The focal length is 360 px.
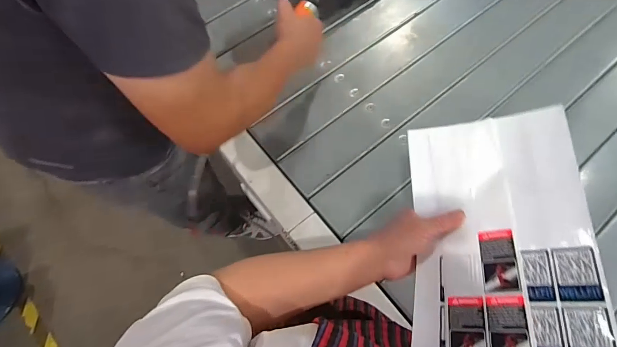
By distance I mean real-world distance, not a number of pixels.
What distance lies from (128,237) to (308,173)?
48.00 inches

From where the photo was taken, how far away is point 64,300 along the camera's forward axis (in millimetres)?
1461

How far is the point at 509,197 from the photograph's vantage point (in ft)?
1.21

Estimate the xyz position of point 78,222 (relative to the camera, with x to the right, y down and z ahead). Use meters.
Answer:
(-0.856, 0.184, 1.491)

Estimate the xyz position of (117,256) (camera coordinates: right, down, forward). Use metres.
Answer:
(-0.773, 0.343, 1.610)

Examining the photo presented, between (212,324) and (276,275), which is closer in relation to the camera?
(212,324)

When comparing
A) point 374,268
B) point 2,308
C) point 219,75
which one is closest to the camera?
point 374,268

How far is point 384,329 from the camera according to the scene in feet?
1.29

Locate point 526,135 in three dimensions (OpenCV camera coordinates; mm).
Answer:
(247, -43, 383)

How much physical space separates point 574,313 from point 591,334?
0.02m

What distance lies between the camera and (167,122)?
1.406ft

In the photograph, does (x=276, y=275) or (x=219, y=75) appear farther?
(x=219, y=75)

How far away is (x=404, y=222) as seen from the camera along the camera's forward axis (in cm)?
41.3

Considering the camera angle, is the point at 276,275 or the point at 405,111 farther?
the point at 405,111

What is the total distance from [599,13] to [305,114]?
775 mm

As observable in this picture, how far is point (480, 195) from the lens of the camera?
0.39 m

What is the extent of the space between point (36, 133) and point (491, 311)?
2.608ft

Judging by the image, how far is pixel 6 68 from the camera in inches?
24.98

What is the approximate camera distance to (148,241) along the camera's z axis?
1682mm

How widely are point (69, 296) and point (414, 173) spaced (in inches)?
59.88

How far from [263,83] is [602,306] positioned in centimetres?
45.4

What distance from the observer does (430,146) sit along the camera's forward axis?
0.44 meters

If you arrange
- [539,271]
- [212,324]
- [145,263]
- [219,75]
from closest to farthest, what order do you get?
[212,324] < [539,271] < [219,75] < [145,263]
